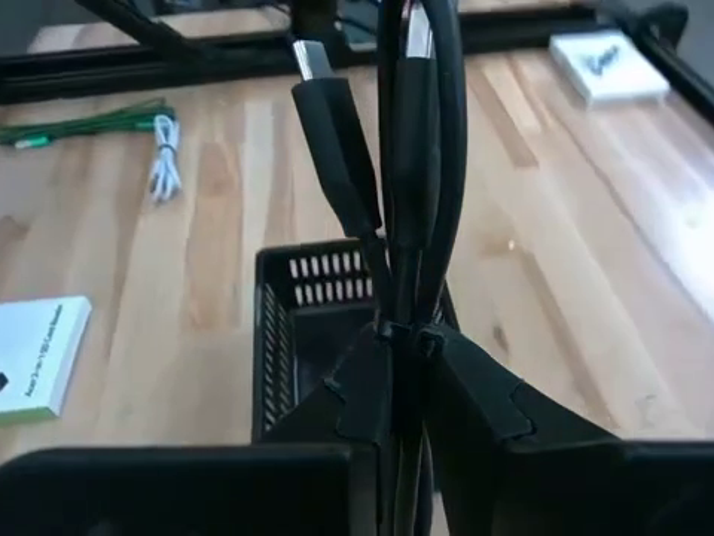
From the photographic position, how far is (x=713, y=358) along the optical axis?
0.991 ft

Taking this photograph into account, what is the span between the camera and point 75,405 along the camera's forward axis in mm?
303

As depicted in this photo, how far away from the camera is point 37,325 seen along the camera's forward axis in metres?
0.32

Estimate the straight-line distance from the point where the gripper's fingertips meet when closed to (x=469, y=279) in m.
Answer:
0.25

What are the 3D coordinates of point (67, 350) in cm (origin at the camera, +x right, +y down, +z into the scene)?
(-18.6, 5.3, 31.5)

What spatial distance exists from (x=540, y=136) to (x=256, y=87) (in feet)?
0.99

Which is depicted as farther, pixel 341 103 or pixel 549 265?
pixel 549 265

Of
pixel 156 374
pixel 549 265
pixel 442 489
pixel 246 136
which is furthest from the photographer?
pixel 246 136

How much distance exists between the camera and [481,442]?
6.5 cm

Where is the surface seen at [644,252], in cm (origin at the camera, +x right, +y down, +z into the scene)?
(21.8, -1.2, 35.9)

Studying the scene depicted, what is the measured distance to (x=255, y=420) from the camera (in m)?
0.24

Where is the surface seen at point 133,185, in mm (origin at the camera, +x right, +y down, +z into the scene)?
(-199, -74, 433)

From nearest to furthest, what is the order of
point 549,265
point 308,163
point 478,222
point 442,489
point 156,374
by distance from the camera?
point 442,489 → point 156,374 → point 549,265 → point 478,222 → point 308,163

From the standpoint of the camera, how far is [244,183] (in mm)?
427

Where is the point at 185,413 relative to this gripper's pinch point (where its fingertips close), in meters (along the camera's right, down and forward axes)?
(-0.118, 0.071, 0.188)

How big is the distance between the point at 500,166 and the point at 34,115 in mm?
473

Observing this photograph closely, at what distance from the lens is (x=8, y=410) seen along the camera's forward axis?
28.6 cm

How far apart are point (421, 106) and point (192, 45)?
20.17 inches

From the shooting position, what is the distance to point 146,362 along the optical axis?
32.0cm

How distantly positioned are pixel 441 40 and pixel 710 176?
1.430 feet

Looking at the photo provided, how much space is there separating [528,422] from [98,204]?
0.44m

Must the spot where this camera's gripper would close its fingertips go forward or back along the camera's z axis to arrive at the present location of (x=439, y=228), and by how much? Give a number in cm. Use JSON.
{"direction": "back", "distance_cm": 1.9}

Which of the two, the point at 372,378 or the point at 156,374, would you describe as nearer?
the point at 372,378

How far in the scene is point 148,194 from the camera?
0.42 metres

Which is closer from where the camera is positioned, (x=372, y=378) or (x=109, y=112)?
(x=372, y=378)

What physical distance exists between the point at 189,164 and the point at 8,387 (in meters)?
0.23

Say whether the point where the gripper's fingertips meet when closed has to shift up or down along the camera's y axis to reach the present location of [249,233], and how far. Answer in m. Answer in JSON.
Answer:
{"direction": "up", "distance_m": 0.045}
